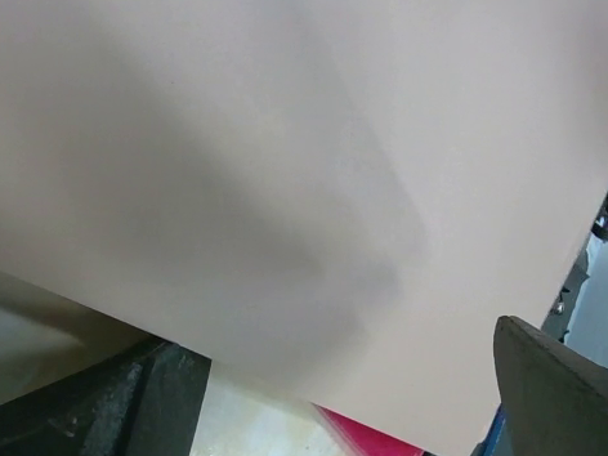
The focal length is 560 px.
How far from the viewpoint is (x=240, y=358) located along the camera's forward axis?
0.14m

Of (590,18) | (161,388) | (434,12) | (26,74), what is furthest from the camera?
(590,18)

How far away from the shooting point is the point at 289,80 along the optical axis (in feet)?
0.42

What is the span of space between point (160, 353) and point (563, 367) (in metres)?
0.08

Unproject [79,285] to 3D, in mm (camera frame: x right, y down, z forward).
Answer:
(-42, 11, 107)

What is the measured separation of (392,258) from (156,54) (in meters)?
0.09

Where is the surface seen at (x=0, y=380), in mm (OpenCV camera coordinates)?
(-64, 32, 120)

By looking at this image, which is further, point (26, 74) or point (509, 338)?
point (509, 338)

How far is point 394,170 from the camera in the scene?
15.6 cm

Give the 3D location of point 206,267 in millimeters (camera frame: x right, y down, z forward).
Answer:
(-21, 9, 123)

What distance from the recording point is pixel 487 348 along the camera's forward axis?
0.710ft

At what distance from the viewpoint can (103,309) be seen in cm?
11.1

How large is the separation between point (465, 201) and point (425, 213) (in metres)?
0.02

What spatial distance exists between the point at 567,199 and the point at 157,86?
0.20 m

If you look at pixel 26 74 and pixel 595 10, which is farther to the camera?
pixel 595 10

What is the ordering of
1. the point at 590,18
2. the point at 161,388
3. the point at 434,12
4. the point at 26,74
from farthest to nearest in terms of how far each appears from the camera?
the point at 590,18
the point at 434,12
the point at 161,388
the point at 26,74

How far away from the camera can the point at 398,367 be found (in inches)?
7.00

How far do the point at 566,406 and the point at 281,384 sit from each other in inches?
2.95

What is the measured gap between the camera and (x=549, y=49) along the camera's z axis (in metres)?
0.21

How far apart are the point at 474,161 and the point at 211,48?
0.10 metres

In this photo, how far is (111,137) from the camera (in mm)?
105

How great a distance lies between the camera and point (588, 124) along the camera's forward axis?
248 millimetres
